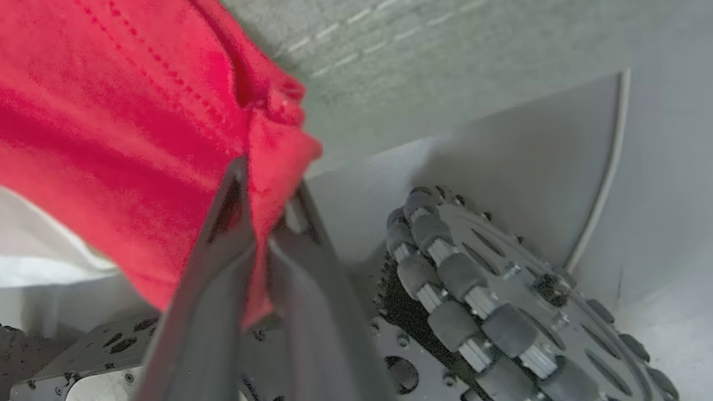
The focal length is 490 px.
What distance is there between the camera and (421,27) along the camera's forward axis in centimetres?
9.4

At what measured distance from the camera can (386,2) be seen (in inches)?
3.57

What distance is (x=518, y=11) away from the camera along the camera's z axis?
9.2cm

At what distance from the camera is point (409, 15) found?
0.09 m
